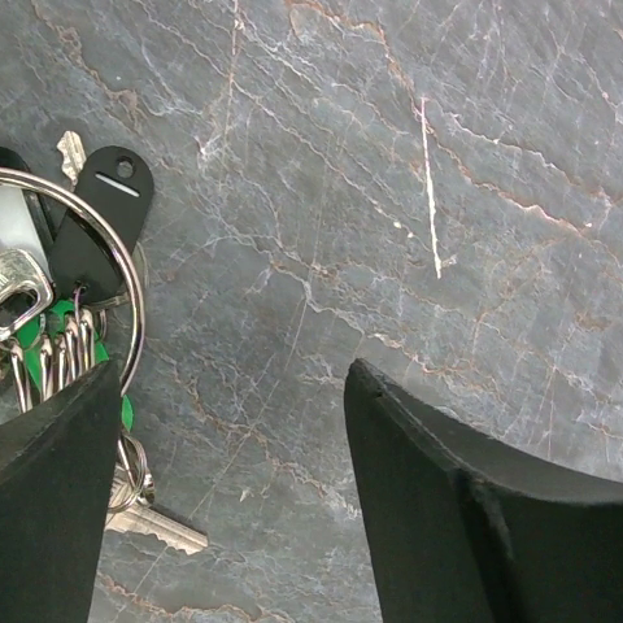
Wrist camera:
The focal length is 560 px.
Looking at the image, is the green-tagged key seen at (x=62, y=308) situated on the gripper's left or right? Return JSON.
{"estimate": "left"}
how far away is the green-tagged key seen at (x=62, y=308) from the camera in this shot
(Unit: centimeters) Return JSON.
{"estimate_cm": 16.3}
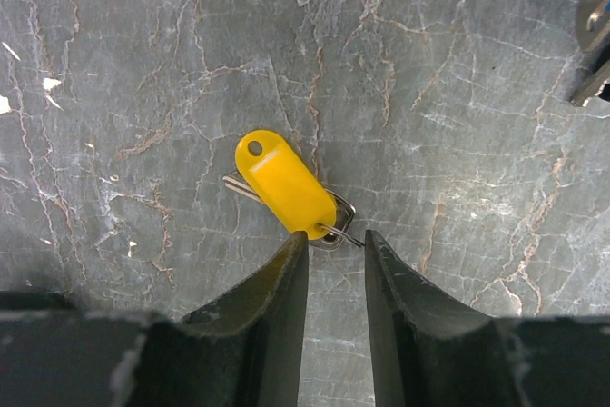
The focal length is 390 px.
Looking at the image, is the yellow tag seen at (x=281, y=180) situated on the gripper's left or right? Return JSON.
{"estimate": "left"}
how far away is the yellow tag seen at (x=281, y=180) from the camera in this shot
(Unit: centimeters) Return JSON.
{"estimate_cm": 13.9}
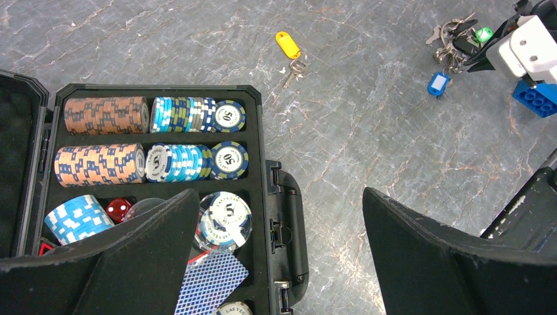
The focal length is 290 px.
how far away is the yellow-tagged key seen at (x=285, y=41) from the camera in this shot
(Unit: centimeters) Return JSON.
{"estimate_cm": 41.1}
